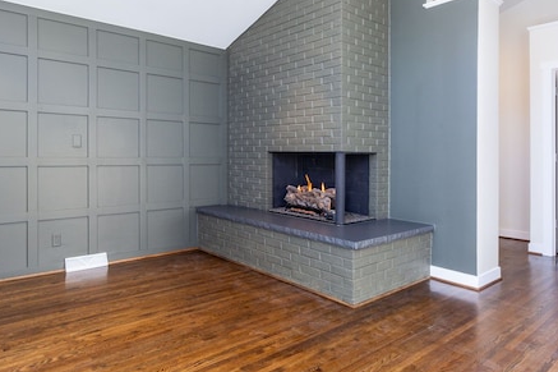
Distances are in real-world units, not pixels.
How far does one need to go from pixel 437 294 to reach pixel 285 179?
198 cm

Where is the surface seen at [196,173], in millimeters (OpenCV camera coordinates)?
(-1021, -161, 4742)

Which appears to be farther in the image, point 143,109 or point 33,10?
point 143,109

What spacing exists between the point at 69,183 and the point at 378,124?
3.09m

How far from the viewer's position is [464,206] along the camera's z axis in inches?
142

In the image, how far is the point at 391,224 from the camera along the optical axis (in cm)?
380

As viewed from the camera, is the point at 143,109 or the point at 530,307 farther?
the point at 143,109

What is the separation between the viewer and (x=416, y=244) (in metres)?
3.67

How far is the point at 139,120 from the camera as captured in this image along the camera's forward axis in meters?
4.19

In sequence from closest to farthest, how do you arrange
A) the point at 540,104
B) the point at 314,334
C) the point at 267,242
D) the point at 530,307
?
1. the point at 314,334
2. the point at 530,307
3. the point at 267,242
4. the point at 540,104

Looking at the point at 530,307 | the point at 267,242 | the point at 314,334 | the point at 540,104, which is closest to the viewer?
the point at 314,334

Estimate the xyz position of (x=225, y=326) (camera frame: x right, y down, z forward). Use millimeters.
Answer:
(-369, 936, 2689)

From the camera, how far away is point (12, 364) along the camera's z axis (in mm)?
2094

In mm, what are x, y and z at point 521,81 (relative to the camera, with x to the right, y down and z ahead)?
(3061, -1350, 5336)

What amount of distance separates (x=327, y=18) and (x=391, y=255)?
7.18ft

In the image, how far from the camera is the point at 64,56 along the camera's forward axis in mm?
3604

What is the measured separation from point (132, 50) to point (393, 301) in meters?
3.50

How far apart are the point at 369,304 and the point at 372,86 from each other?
6.58 feet

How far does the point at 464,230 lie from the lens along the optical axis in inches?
143

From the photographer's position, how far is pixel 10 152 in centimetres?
335

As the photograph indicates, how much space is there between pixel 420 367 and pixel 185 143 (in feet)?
10.9

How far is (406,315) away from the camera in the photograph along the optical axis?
9.82 feet
